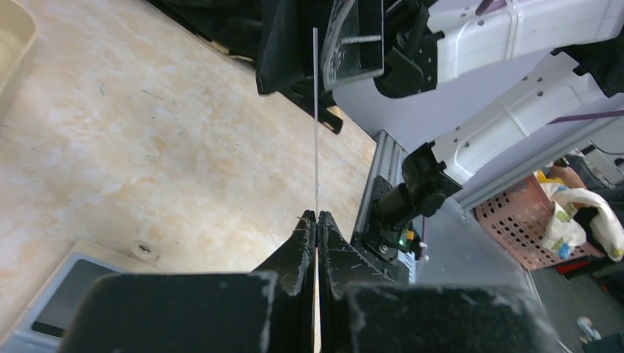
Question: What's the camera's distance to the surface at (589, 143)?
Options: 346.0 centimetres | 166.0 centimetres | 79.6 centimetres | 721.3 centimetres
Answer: 79.6 centimetres

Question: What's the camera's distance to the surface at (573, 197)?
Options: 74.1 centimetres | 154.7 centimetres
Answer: 74.1 centimetres

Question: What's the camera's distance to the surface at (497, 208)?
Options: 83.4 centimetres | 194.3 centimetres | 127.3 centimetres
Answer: 83.4 centimetres

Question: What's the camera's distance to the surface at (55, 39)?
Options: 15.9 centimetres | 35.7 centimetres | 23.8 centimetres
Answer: 35.7 centimetres

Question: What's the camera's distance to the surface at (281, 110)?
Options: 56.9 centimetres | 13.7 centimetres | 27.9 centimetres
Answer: 56.9 centimetres

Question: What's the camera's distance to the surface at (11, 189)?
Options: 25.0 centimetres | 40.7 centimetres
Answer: 25.0 centimetres

